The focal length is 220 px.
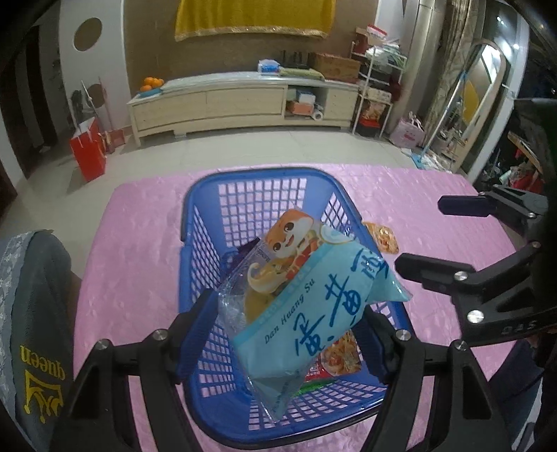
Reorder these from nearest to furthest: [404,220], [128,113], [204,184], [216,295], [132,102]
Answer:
[216,295] < [204,184] < [404,220] < [132,102] < [128,113]

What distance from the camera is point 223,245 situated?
0.302 meters

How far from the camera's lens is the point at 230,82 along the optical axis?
45.24 inches

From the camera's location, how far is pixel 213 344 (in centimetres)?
17.6

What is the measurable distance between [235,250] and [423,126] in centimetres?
205.8

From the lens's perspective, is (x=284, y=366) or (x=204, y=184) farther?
(x=204, y=184)

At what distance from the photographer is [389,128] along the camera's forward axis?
1582mm

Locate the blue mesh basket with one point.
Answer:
(192,216)

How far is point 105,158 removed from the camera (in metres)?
1.150

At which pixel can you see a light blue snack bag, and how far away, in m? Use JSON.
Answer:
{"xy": [312, 300], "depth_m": 0.082}

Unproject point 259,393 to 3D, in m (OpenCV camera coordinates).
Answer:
(-0.009, 0.076, 0.076)

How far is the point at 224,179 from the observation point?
0.237 m

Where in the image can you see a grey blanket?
(33,315)

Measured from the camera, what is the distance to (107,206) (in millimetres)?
359

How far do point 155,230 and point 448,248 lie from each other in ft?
1.887

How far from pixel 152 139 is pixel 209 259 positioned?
157.6 cm

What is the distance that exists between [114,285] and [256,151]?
1.179m

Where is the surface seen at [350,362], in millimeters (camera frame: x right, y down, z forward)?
(77, 144, 188)

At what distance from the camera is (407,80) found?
1.230m

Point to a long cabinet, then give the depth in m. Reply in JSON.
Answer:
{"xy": [242, 99], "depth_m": 1.269}

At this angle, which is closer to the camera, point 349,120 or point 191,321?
point 191,321
